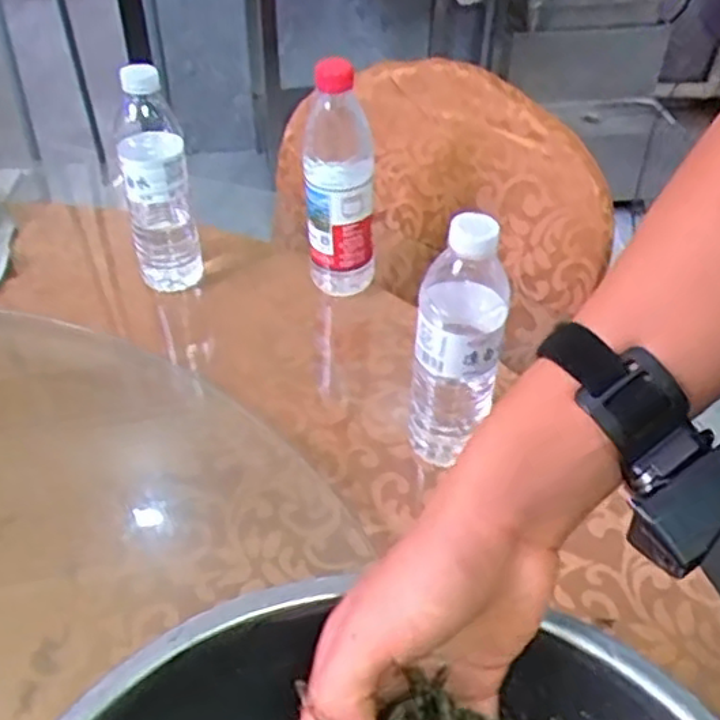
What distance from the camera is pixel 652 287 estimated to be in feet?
1.101

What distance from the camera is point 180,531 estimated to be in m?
0.594

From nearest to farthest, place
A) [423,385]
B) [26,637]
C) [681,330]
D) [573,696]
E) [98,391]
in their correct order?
[681,330] → [573,696] → [26,637] → [423,385] → [98,391]

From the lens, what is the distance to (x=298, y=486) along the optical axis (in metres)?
0.624

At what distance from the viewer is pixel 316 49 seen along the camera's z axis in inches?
90.50

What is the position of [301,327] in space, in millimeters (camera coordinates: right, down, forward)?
(-59, -33, 789)

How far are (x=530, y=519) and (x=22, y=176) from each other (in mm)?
877

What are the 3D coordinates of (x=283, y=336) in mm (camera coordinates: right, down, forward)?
(-75, -23, 776)

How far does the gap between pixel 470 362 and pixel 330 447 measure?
163 mm

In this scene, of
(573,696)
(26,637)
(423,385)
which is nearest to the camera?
(573,696)

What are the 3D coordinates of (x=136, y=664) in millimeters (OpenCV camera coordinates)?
(-102, 139, 360)

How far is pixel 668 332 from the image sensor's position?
12.91 inches

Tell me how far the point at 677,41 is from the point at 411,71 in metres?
1.656

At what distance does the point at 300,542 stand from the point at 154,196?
35.7 cm

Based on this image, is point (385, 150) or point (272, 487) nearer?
point (272, 487)

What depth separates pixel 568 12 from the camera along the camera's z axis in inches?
73.70

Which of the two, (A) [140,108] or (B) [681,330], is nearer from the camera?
(B) [681,330]

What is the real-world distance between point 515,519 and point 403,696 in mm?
99

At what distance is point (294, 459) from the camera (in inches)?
25.43

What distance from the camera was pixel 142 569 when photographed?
1.873 feet

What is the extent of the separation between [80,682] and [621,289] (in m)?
0.413

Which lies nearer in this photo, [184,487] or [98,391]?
[184,487]

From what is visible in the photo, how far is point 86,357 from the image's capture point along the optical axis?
0.720 metres
